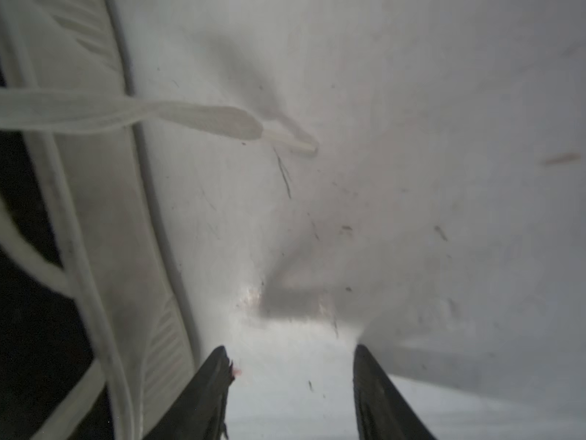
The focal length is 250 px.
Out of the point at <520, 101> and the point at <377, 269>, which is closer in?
point at <520, 101>

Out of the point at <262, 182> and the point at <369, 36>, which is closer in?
point at <369, 36>

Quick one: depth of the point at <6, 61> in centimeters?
6

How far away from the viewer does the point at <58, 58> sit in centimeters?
7

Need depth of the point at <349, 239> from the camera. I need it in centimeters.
9

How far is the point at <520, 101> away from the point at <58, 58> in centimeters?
13

